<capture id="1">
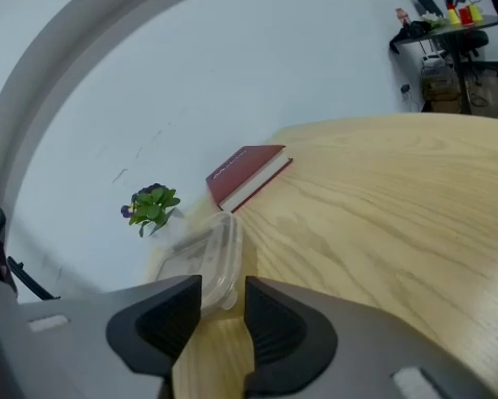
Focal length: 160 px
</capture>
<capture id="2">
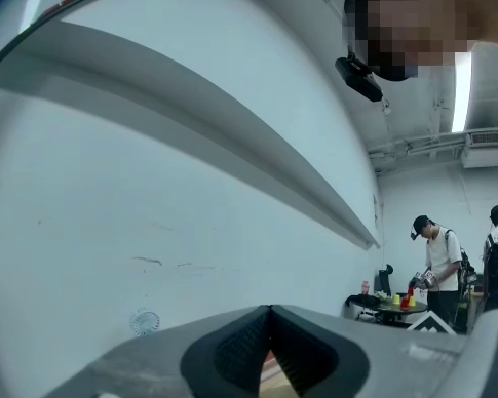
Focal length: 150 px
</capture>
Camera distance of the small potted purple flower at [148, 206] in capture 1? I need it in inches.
The camera's distance to the small potted purple flower at [148, 206] in capture 1 comes out to 9.5 inches.
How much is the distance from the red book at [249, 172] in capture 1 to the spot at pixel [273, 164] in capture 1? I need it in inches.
The distance from the red book at [249, 172] in capture 1 to the spot at pixel [273, 164] in capture 1 is 1.9 inches.
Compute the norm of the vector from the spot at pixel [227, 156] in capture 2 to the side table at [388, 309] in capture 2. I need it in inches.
Going straight from the spot at pixel [227, 156] in capture 2 to the side table at [388, 309] in capture 2 covers 59.9 inches.
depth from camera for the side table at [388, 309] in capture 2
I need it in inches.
Measured from the camera, the side table at [388, 309] in capture 2 is 28.3 inches away.
